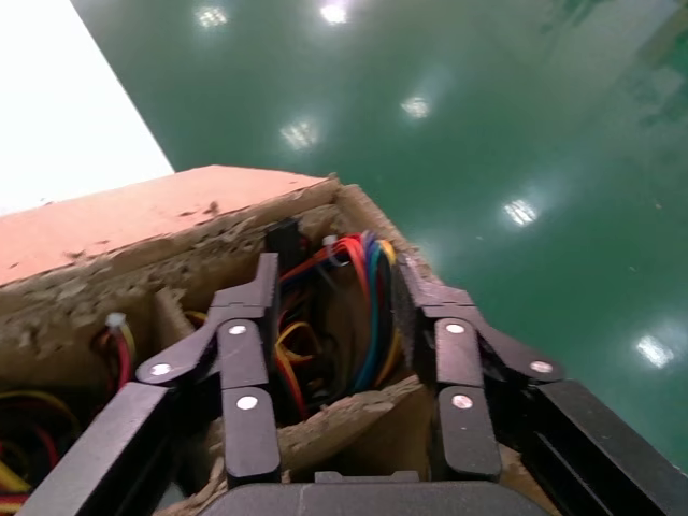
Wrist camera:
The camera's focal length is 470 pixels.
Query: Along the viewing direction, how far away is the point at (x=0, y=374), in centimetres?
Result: 16.5 cm
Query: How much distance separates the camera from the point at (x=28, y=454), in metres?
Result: 0.183 m
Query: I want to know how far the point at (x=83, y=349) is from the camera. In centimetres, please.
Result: 18.4 cm
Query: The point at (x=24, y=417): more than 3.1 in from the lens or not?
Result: yes
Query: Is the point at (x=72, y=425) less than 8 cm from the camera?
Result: no
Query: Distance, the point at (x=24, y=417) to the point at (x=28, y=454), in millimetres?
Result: 16 mm
